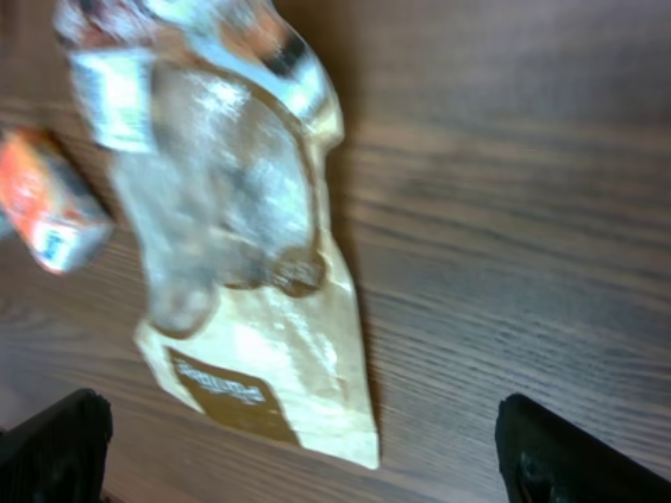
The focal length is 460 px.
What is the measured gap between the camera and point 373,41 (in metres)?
0.158

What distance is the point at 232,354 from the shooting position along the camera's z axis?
204mm

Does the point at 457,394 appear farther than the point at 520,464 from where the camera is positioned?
Yes

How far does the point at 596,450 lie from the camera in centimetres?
7.2

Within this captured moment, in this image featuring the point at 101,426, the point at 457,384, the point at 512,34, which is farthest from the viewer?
the point at 457,384

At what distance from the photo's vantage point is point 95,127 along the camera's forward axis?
0.201 metres

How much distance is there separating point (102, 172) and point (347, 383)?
0.593 ft

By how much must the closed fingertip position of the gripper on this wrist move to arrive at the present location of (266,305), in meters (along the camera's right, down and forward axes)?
(-0.024, -0.012, 0.096)

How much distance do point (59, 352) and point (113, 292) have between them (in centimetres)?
12.0

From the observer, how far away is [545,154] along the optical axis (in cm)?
14.6

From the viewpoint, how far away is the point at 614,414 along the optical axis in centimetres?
16.5

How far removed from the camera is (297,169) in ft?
0.550

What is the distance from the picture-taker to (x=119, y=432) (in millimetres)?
355

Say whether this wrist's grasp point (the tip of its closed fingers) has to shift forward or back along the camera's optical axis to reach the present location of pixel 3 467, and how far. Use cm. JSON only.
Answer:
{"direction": "back", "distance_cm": 3.4}

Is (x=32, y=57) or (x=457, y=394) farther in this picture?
(x=32, y=57)

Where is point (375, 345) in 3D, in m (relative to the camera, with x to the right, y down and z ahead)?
(0.018, 0.042, 0.204)

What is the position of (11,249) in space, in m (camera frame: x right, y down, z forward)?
(-0.251, -0.002, 0.336)

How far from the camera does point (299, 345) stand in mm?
195

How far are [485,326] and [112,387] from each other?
28.6cm

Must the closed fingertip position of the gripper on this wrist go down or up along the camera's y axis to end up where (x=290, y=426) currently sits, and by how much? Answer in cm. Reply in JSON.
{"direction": "down", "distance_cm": 5.5}

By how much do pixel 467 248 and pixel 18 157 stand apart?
244 millimetres

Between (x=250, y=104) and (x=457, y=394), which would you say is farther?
(x=457, y=394)

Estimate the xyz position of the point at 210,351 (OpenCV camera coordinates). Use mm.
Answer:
(-59, 47, 211)

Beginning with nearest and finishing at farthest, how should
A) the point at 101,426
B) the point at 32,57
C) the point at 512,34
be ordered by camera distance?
1. the point at 101,426
2. the point at 512,34
3. the point at 32,57

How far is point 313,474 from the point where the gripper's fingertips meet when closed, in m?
0.186

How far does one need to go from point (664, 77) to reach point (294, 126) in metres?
0.110
